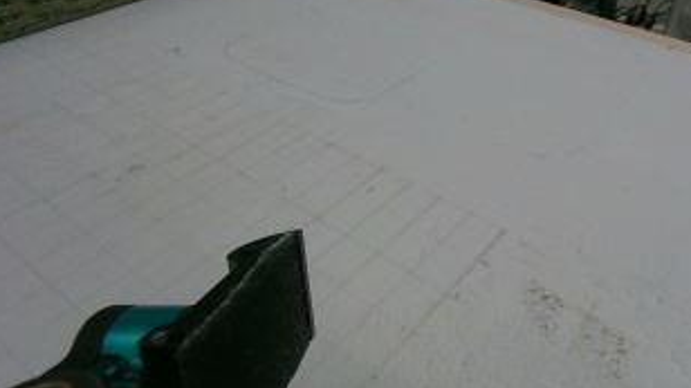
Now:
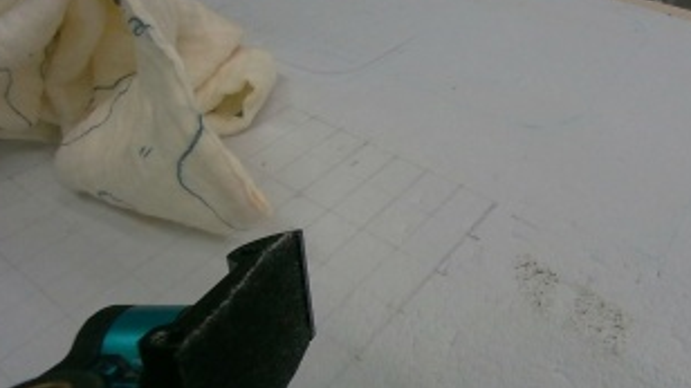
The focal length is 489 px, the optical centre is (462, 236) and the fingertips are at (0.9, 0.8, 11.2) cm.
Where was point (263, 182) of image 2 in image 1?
[283, 206]
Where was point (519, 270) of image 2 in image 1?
[526, 295]
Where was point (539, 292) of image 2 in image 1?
[546, 317]
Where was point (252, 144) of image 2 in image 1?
[272, 169]
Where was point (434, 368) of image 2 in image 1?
out of view
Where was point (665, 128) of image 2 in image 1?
[665, 159]
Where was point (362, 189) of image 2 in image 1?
[377, 215]
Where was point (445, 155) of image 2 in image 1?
[456, 183]
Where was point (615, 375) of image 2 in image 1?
out of view
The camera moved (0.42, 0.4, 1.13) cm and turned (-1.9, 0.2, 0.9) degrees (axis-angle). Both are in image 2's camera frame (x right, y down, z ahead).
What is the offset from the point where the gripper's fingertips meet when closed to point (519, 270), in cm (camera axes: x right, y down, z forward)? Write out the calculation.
In image 1: (526, 295)
Lens distortion: small
Corrected for the turn = (526, 295) rotated by (1.9, -0.2, -0.9) degrees = (525, 278)
Parallax in y = 278 − 270 = 8 px, too small to triangulate
Estimated depth ≈ 20.0 cm
Right of the camera = (x − centre x) × depth / focal length = (519 − 462) × 20.0 / 489 = 2.3 cm
Down from the camera = (y − centre y) × depth / focal length = (270 − 236) × 20.0 / 489 = 1.4 cm
Offset = (right, down, depth) − fingertips = (2.3, 1.4, 20.0) − (0.9, 0.8, 11.2) = (1.4, 0.6, 8.8) cm
Between the fingers? no
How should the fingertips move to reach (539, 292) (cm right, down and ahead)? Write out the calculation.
In image 1: (546, 317)
Lens distortion: small
Corrected for the turn = (546, 317) rotated by (1.9, -0.2, -0.9) degrees = (545, 299)
Parallax in y = 299 − 292 = 7 px, too small to triangulate
Estimated depth ≈ 19.3 cm
Right of the camera = (x − centre x) × depth / focal length = (539 − 462) × 19.3 / 489 = 3.0 cm
Down from the camera = (y − centre y) × depth / focal length = (292 − 236) × 19.3 / 489 = 2.2 cm
Offset = (right, down, depth) − fingertips = (3.0, 2.2, 19.3) − (0.9, 0.8, 11.2) = (2.1, 1.4, 8.1) cm
Between the fingers? no
